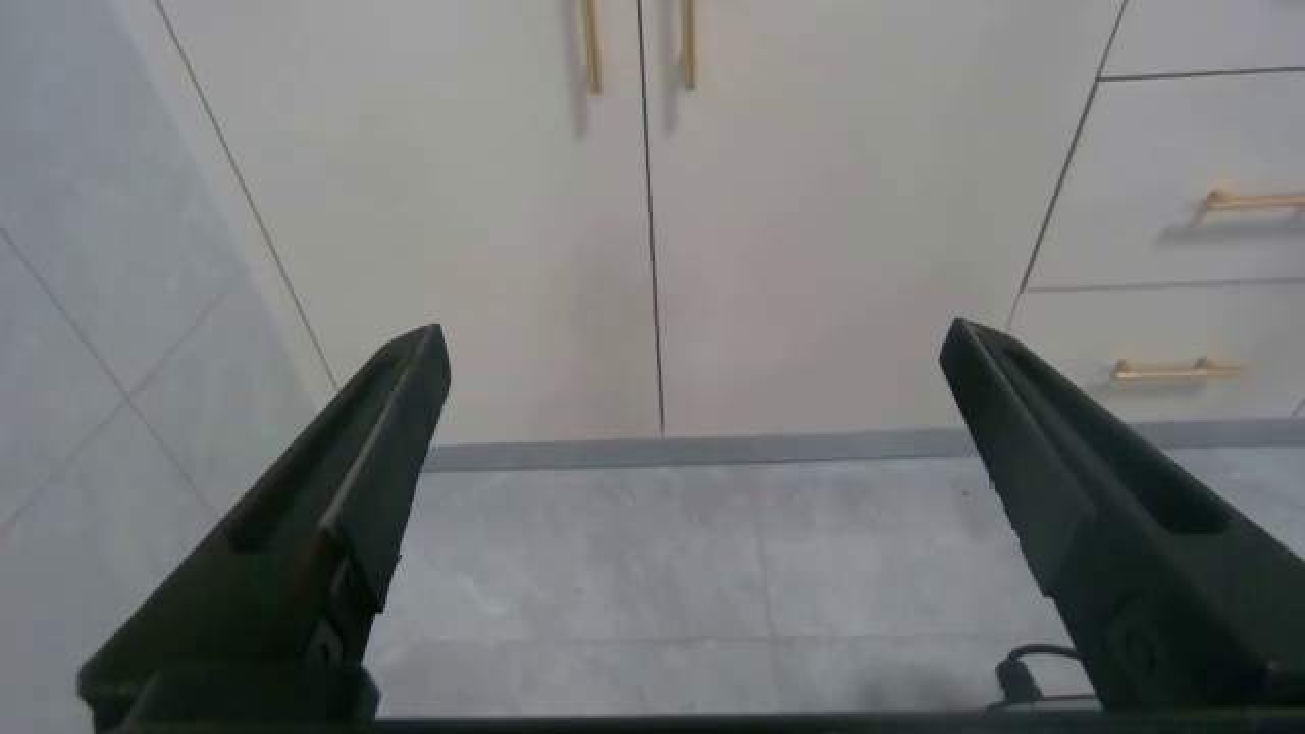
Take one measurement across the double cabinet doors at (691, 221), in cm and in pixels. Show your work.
True size ~ 80.9 cm
Opposite edges: (264, 221), (1042, 221)
Size in pixels = 1042 - 264 = 778 px
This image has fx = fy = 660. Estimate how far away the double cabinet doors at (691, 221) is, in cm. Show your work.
Depth = focal length * true size / size in pixels = 660 * 80.9 / 778 = 68.6 cm
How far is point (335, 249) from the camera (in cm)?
69.5
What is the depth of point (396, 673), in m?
0.772
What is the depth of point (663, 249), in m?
0.709
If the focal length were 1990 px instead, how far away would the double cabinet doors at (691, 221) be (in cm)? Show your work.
Depth = focal length * true size / size in pixels = 1990 * 80.9 / 778 = 206.9 cm
